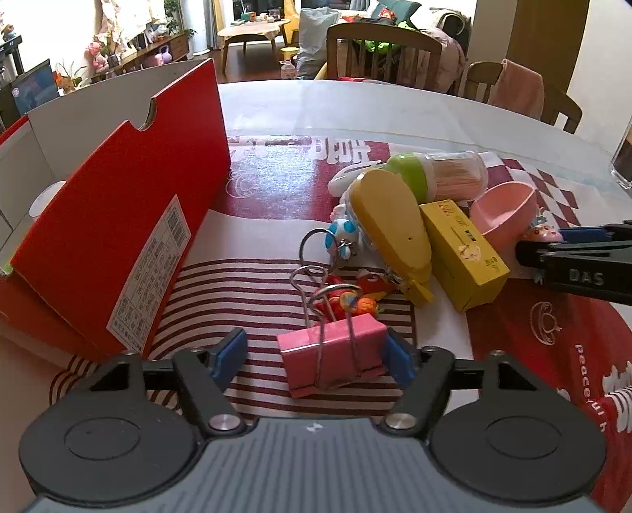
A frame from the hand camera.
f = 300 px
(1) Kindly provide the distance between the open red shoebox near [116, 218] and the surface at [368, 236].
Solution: 13.6 centimeters
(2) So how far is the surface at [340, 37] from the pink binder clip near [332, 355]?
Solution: 118.4 centimeters
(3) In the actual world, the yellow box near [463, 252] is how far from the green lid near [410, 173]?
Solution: 7.0 centimeters
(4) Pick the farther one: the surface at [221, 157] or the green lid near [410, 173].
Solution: The surface at [221, 157]
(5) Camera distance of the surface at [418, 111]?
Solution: 36.3 centimeters
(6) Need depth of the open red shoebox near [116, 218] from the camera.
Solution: 11.8 centimeters
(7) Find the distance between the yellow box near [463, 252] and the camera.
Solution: 16.5 centimeters
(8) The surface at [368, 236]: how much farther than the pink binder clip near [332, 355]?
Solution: 4.3 centimeters
